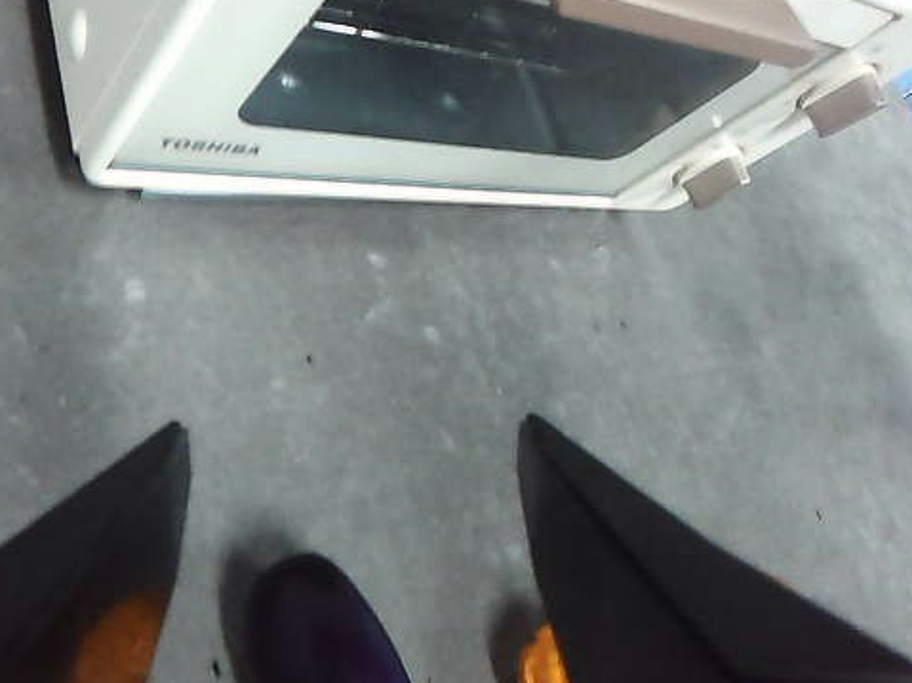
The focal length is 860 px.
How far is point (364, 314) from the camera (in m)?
0.402
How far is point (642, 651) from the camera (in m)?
0.080
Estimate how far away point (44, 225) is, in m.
0.336
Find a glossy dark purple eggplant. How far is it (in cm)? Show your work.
Pixel: (315, 638)
Endpoints: (248, 622), (379, 622)
Span in pixels = 379 - 248 = 131 px
Actual span ≈ 4.4 cm
Distance = focal length * actual span / span in pixels = 860 * 4.4 / 131 = 28.9 cm
